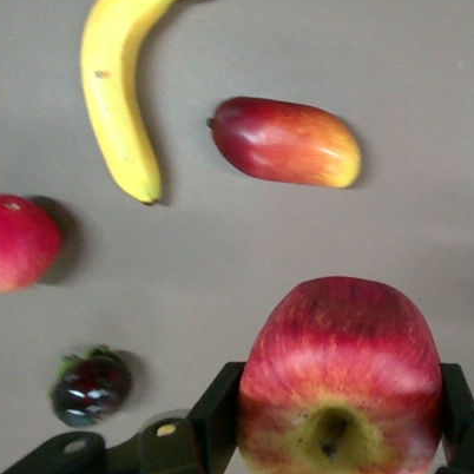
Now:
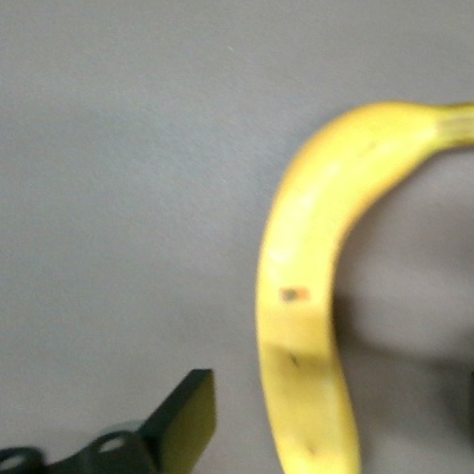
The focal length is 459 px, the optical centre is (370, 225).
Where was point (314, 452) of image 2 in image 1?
[125, 159]
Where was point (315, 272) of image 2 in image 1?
[112, 63]
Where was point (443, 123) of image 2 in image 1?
out of view
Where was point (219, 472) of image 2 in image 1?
[86, 200]
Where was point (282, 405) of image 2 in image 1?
[104, 135]
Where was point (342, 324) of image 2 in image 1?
[144, 106]
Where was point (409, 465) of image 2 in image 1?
[190, 180]
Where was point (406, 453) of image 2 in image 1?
[187, 173]
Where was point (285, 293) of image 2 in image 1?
[96, 73]
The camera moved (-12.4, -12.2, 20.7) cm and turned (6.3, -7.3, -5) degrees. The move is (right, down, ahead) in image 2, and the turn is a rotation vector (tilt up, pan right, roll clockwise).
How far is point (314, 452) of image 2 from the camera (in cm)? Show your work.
Same point in image 1: (125, 159)
Lens distortion: small
Corrected for the turn = (125, 159) rotated by (-6.3, 7.3, 5) degrees = (202, 195)
Shift in y = 195 − 452 = -257 px
Pixels from centre = 195 − 225 = -30 px
Depth = (focal length × move down − pixels from centre × move ahead) ÷ shift = (459 × (-12.2) − (-30) × 20.7) ÷ (-257) = (-5599.8 − (-621)) ÷ (-257) = -4978.8 ÷ (-257) = 19.4 cm
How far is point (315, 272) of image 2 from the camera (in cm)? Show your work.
Same point in image 1: (112, 63)
Lens distortion: small
Corrected for the turn = (112, 63) rotated by (-6.3, 7.3, 5) degrees = (202, 108)
Shift in y = 108 − 272 = -164 px
Pixels from centre = 108 − 225 = -117 px
Depth = (focal length × move down − pixels from centre × move ahead) ÷ shift = (459 × (-12.2) − (-117) × 20.7) ÷ (-164) = (-5599.8 − (-2421.9)) ÷ (-164) = -3177.9 ÷ (-164) = 19.4 cm
